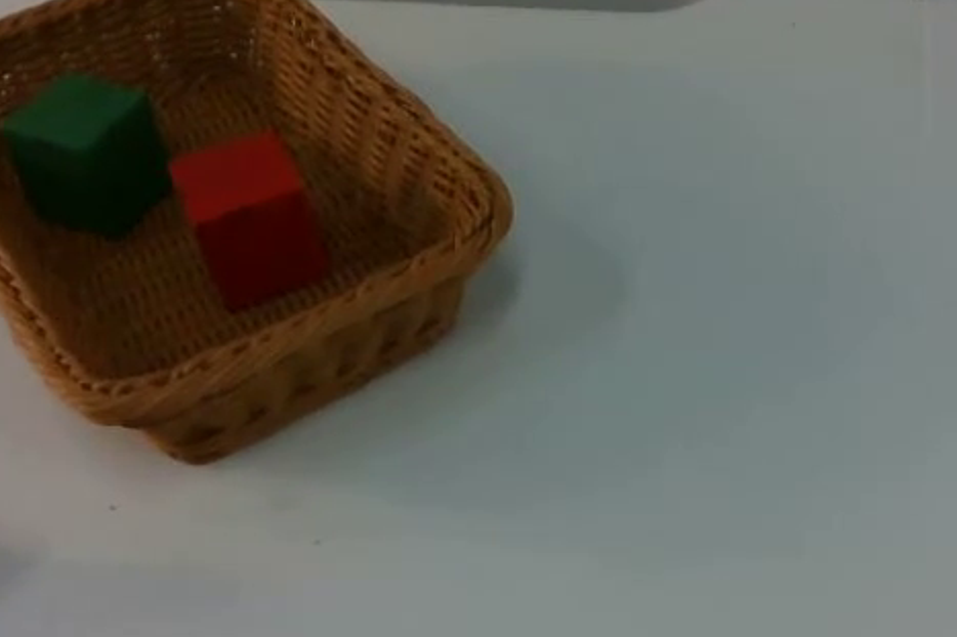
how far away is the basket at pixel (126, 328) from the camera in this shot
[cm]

Somewhere near 55.1 centimetres.

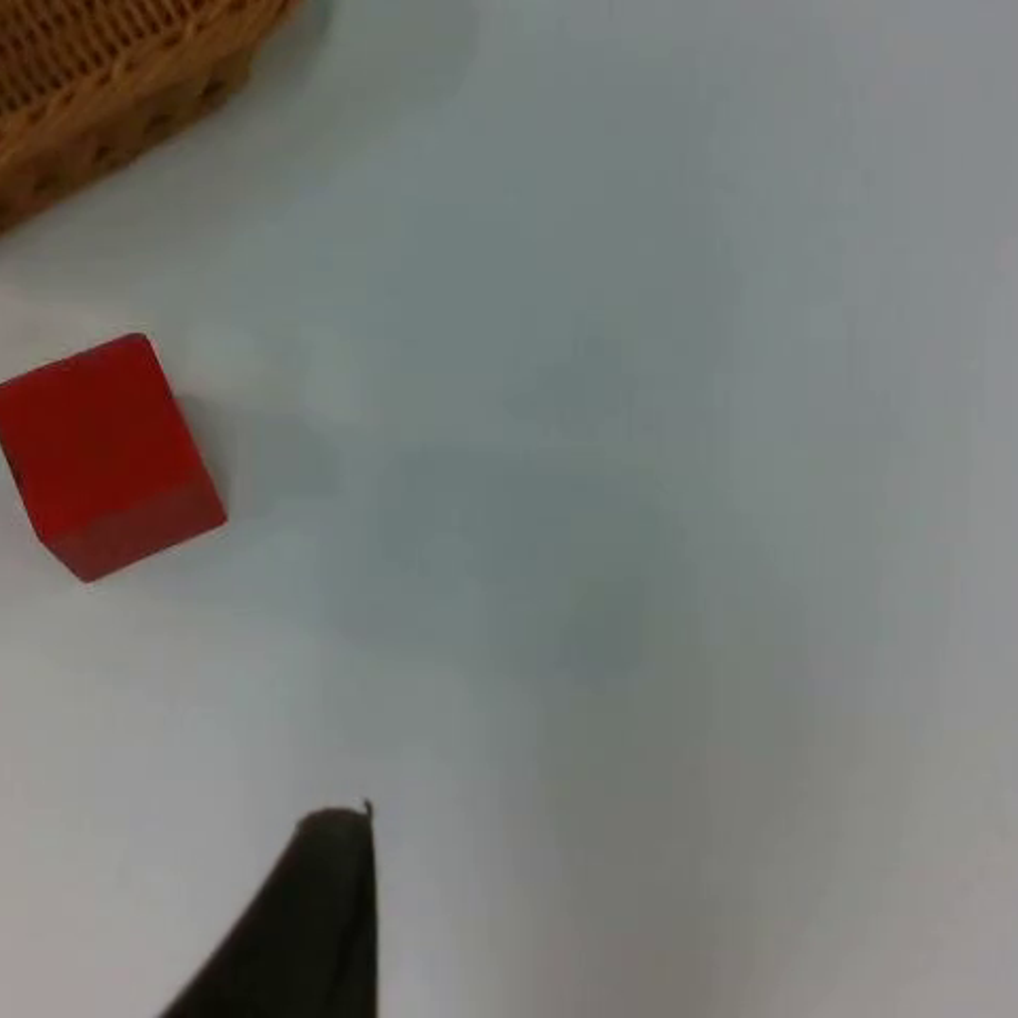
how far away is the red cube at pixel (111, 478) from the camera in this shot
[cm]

Somewhere near 35.7 centimetres.

